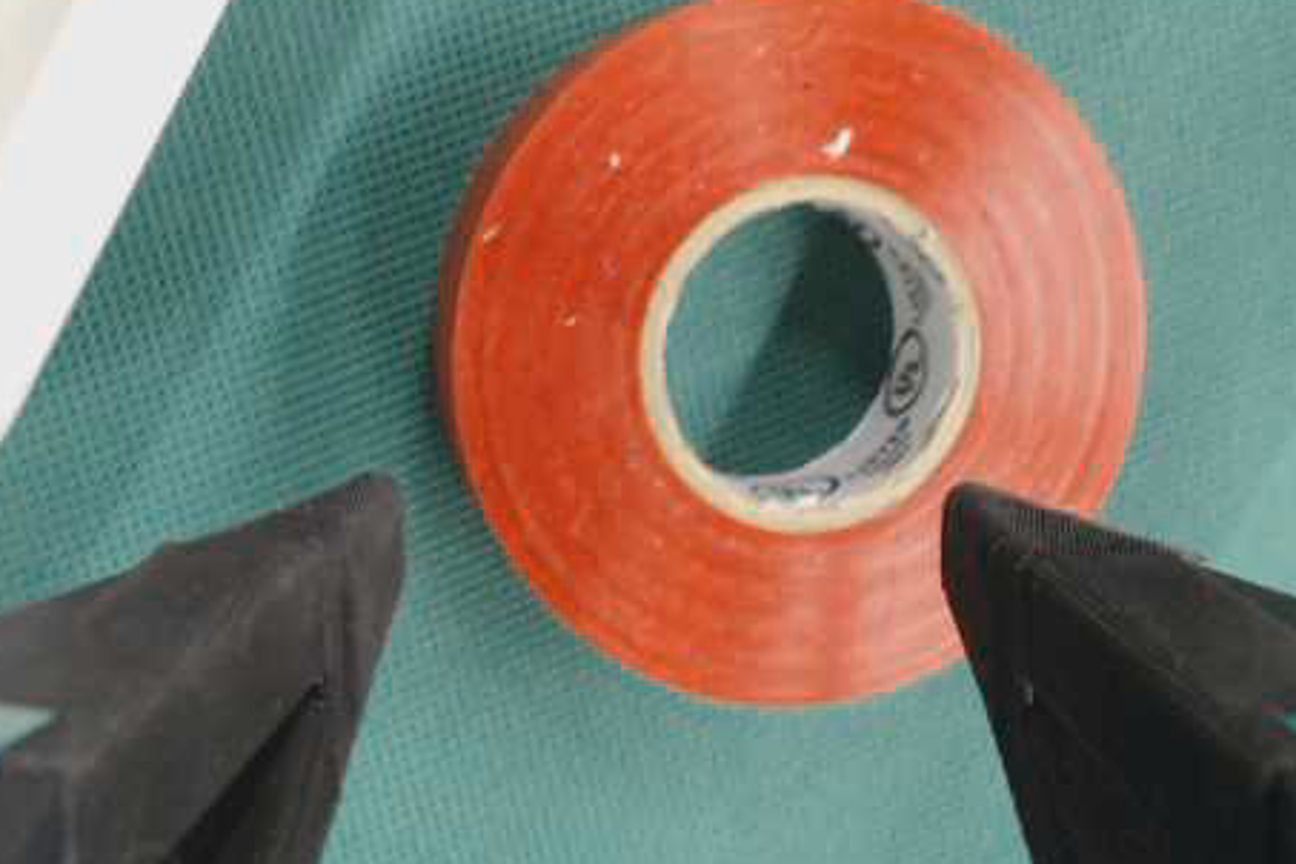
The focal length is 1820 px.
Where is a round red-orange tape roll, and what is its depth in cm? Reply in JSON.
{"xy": [868, 104], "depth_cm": 18.4}
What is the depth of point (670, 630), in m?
0.19
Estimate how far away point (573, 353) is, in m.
0.18
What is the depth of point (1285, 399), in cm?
22.2
